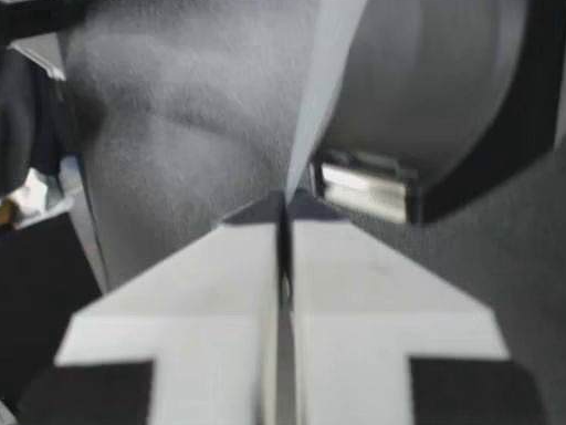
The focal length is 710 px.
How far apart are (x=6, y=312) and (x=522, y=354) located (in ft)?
5.226

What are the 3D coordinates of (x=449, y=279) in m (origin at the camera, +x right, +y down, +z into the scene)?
(0.058, 0.023, 0.245)

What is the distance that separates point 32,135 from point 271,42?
0.499 metres

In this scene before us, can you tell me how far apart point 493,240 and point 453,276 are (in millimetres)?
23

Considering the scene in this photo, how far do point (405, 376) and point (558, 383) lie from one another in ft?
0.622

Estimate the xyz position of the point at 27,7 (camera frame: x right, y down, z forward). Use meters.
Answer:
(-0.136, -0.109, 0.374)

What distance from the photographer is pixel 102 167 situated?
40.4 centimetres

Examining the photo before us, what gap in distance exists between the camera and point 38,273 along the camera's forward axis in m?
1.693

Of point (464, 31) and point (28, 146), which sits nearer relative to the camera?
point (464, 31)

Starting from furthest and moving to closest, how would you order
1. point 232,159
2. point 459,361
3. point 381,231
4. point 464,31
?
point 232,159 > point 381,231 > point 464,31 > point 459,361

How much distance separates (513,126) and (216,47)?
0.534 ft

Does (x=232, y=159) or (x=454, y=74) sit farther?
(x=232, y=159)

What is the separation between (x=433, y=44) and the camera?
0.516 feet

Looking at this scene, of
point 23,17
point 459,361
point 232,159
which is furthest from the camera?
point 23,17

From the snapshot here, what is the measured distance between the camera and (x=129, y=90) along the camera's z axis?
354 mm

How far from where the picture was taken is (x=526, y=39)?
0.150 meters

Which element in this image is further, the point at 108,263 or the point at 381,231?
the point at 108,263

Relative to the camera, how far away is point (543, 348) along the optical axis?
227 mm

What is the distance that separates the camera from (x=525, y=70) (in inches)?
6.05

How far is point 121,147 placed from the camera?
0.380 m

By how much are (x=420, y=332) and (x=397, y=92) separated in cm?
10.7

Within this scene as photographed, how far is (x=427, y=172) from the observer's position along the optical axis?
0.158 m

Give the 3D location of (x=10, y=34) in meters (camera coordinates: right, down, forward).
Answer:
(-0.144, -0.094, 0.371)
